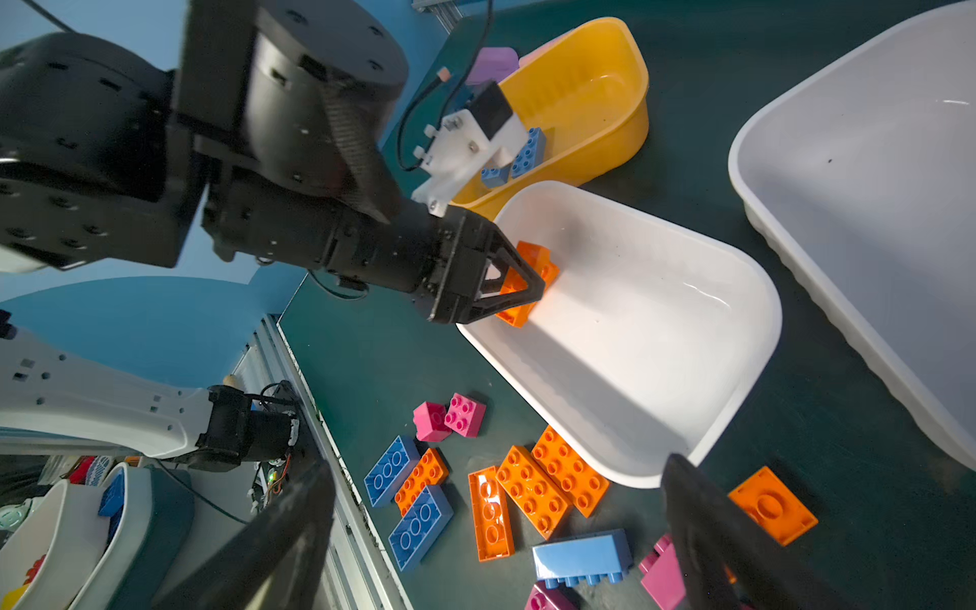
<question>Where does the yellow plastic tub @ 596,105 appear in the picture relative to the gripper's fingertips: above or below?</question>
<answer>above</answer>
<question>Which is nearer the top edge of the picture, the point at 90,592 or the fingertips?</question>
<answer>the fingertips</answer>
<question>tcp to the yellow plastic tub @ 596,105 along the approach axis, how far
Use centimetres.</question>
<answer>39.9</answer>
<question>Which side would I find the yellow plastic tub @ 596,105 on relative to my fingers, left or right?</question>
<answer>right</answer>
